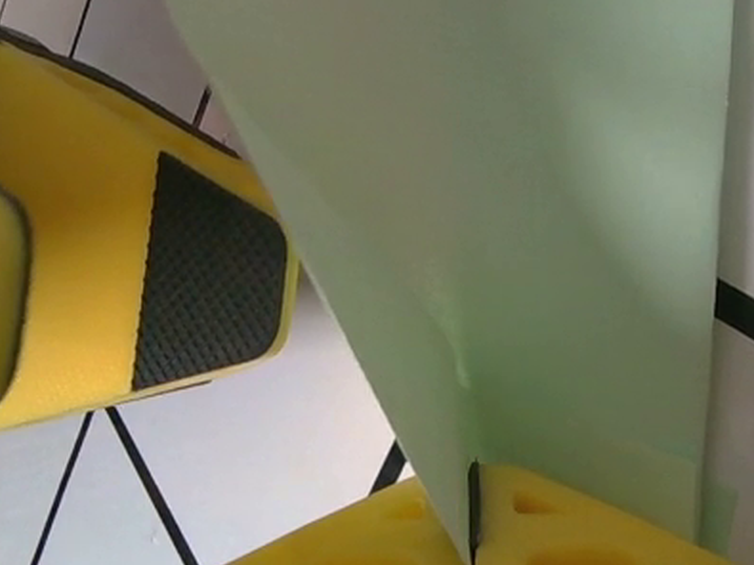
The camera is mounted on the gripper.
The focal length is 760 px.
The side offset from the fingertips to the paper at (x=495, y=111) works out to 0.4 centimeters to the right.
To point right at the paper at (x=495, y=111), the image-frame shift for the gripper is up.
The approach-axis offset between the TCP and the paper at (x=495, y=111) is 4.0 centimeters.
